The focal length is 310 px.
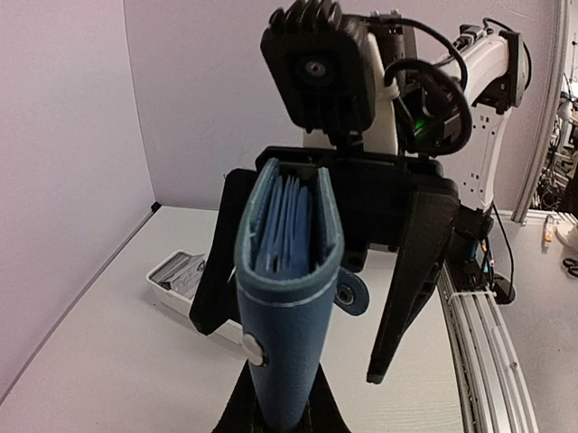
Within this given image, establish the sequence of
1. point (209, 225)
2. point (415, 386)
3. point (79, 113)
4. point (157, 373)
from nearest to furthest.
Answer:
1. point (415, 386)
2. point (157, 373)
3. point (79, 113)
4. point (209, 225)

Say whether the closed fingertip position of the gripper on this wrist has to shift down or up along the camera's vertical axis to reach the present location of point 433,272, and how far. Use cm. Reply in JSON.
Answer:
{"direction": "up", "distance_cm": 2.7}

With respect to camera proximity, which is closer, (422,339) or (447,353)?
(447,353)

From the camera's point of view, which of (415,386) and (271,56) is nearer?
(271,56)

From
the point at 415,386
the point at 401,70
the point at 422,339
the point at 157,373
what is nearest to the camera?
the point at 401,70

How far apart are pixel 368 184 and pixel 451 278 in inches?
20.14

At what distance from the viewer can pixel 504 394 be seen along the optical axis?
0.315 metres

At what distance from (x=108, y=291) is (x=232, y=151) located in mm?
445

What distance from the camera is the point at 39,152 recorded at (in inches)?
17.46

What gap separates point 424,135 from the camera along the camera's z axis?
0.218m

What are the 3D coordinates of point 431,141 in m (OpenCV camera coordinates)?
(0.119, -0.056, 0.220)

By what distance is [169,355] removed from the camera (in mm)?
434

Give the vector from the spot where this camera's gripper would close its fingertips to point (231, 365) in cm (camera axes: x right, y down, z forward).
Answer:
(-7.4, 18.1, 32.9)

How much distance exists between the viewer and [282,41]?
0.322 feet

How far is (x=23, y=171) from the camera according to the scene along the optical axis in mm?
413

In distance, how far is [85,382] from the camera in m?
0.372

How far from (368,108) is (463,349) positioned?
0.475 meters

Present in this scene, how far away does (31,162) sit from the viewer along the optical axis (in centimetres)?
42.6

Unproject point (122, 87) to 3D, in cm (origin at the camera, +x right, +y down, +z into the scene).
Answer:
(-39.7, -31.0, 66.1)

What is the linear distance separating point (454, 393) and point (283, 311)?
1.536 ft

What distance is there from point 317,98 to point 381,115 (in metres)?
0.077

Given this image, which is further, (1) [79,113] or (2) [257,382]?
(1) [79,113]

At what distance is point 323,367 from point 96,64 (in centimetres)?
75.3

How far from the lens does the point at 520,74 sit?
12.10 inches

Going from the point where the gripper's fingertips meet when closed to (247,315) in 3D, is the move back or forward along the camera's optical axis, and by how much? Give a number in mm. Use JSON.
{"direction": "back", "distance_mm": 43}

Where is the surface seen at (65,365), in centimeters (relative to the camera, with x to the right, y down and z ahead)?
(-36.9, 26.5, 39.2)

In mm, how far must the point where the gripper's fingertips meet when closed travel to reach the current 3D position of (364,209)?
85
